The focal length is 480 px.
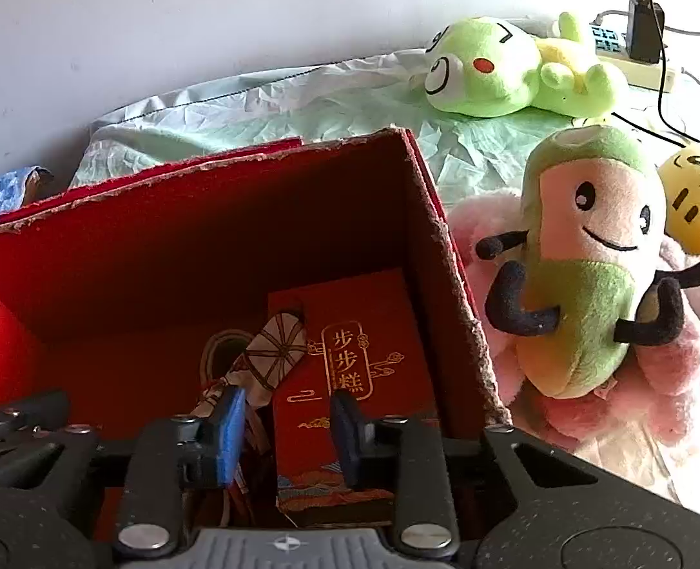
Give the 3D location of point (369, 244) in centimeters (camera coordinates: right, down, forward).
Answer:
(1.1, -2.3, 27.7)

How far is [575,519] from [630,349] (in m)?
0.186

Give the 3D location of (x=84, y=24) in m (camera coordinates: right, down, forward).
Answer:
(-0.320, -0.327, 0.466)

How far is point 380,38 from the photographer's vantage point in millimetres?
535

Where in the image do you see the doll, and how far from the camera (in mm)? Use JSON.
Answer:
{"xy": [270, 357], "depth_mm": 249}

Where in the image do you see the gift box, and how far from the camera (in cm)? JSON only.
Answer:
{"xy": [354, 369], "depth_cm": 24.4}

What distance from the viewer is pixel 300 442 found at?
0.221 m

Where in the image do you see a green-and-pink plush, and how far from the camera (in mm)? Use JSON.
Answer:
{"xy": [586, 273], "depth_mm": 187}

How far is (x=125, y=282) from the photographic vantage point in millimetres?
279

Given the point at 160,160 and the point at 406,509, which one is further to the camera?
the point at 160,160

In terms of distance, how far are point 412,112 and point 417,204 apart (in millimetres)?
270

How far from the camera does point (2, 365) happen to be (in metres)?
0.271

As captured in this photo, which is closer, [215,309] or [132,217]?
[132,217]

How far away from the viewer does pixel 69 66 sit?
1.658ft

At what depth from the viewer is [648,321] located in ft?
0.614

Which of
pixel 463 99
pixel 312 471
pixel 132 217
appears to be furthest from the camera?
pixel 463 99

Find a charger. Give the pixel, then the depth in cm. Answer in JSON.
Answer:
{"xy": [644, 28], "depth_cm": 39.3}

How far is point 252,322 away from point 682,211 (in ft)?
0.993

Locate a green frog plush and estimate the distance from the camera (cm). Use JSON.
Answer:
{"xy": [495, 73], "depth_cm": 37.1}

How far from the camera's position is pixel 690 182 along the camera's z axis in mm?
260

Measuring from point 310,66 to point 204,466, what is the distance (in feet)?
1.845

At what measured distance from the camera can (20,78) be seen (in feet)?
1.639
